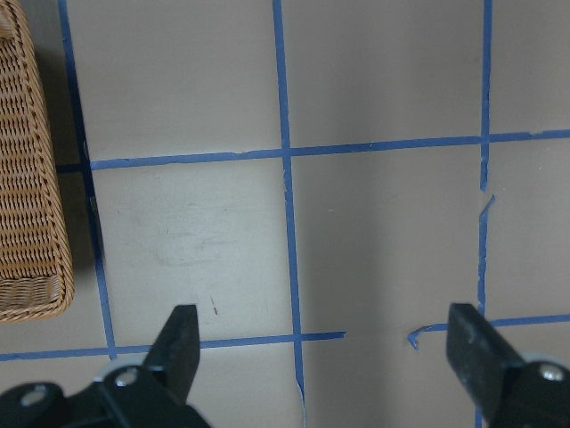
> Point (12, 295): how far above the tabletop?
It's 0.032 m up.
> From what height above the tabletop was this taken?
The camera is at 0.498 m.
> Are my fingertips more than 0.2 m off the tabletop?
yes
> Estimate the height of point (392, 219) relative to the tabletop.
Its height is 0.000 m.
